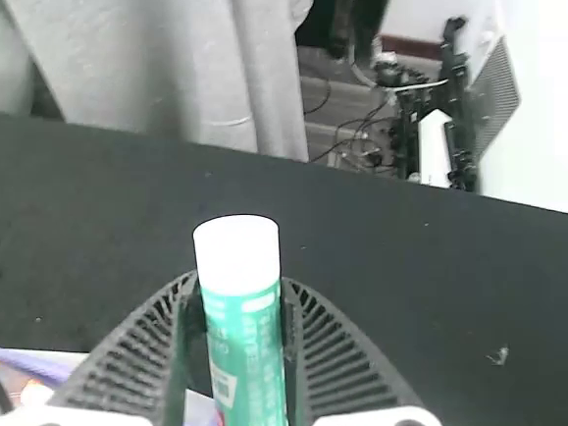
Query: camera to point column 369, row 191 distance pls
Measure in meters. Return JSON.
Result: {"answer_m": 0.477}
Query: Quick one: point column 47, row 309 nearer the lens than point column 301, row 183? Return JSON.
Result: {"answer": true}
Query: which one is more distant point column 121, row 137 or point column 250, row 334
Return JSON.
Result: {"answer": "point column 121, row 137"}
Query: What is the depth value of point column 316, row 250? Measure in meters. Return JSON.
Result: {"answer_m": 0.436}
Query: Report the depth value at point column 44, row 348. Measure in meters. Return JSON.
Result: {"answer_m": 0.372}
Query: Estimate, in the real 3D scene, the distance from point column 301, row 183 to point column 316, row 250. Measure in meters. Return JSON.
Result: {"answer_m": 0.082}
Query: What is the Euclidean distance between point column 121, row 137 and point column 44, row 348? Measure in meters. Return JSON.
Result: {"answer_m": 0.238}
